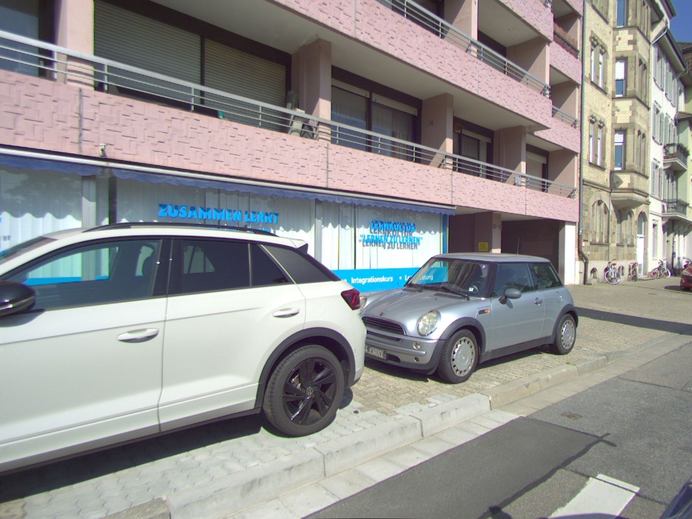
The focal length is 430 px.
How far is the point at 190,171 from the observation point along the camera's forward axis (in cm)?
706

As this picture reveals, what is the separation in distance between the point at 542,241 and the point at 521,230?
1.07 metres

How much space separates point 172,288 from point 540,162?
62.3 feet

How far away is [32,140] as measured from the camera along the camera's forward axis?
5871 mm

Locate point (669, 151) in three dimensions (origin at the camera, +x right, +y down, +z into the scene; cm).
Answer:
(2132, -686, 2721)

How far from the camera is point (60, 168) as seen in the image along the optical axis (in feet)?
19.4

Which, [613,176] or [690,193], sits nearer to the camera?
[613,176]

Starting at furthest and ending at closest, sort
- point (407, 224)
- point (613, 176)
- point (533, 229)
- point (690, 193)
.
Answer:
point (690, 193) → point (613, 176) → point (533, 229) → point (407, 224)

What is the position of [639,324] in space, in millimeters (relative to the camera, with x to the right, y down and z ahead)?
(6401, 1360, 9083)

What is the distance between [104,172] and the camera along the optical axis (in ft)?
20.5

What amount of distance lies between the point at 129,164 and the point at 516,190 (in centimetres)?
1168

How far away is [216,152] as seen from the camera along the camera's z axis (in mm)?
7471

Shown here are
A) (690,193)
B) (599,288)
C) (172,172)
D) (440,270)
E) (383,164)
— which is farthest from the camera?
(690,193)

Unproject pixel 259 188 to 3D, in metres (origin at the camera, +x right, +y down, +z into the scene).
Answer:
(-1.56, -1.24, 7.84)

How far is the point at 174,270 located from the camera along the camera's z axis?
2776mm

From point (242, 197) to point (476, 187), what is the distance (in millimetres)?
7312

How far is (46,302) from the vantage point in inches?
97.1

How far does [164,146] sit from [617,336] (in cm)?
861

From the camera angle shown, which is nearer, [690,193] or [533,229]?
[533,229]

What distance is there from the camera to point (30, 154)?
5.74 meters

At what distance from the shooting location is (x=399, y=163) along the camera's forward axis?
10377 millimetres

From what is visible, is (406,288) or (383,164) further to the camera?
(383,164)

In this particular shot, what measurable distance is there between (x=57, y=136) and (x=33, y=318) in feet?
15.6
